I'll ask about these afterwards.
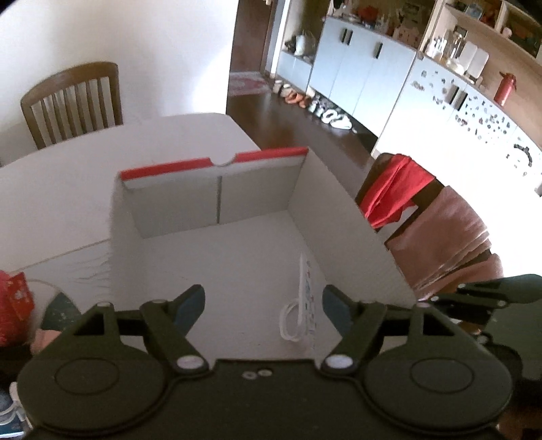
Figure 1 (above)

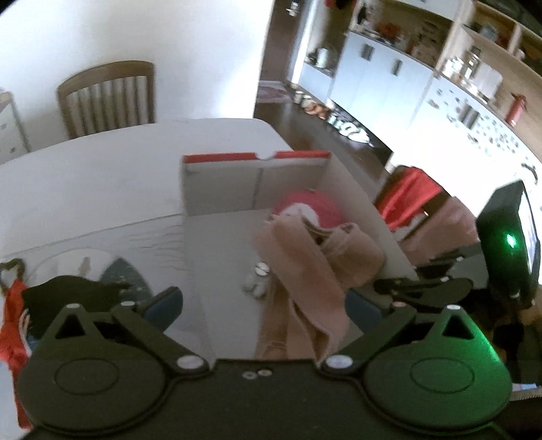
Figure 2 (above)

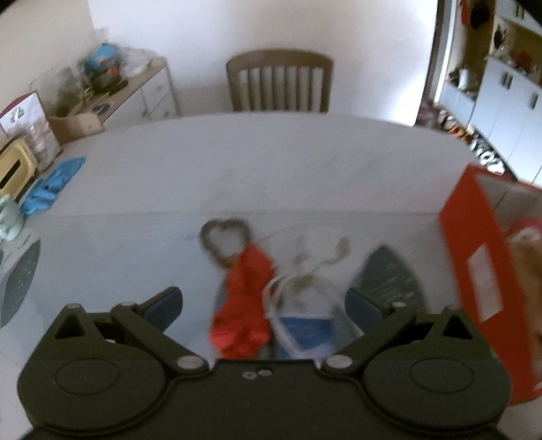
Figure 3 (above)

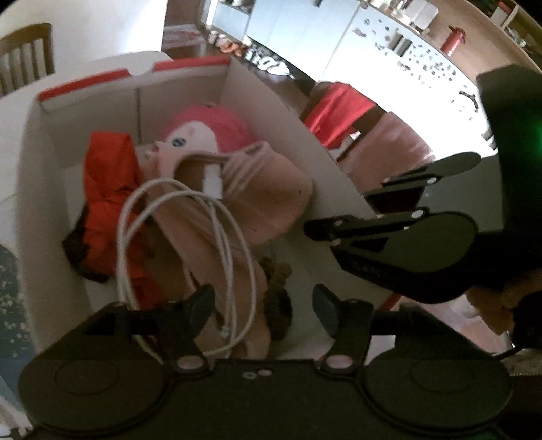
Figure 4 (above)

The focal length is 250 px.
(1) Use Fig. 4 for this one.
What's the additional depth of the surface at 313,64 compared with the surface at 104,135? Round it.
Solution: 142 cm.
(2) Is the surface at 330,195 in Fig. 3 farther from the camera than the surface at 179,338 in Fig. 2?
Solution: Yes.
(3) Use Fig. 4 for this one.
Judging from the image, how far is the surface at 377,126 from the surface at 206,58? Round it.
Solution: 36 cm.
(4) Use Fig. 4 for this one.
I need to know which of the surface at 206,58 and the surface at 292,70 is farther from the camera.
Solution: The surface at 292,70.
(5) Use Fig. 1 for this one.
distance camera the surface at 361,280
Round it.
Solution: 22 cm.
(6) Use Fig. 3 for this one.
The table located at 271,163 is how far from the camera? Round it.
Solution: 38 cm.
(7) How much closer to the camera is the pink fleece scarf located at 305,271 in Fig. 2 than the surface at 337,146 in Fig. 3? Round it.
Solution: 17 cm.
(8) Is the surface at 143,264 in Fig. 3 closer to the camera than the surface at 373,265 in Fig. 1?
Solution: No.
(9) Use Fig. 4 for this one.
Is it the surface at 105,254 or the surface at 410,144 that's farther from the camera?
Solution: The surface at 410,144.
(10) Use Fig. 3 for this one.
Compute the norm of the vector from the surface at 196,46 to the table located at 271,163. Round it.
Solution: 86 cm.
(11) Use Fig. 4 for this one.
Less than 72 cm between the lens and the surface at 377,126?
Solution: Yes.
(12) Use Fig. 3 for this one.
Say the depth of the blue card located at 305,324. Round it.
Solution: 20 cm.
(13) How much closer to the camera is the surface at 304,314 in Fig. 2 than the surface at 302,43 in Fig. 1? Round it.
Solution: 177 cm.
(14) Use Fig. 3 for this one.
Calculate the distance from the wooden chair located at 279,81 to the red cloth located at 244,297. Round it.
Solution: 97 cm.
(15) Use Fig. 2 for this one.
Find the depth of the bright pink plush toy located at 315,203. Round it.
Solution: 29 cm.
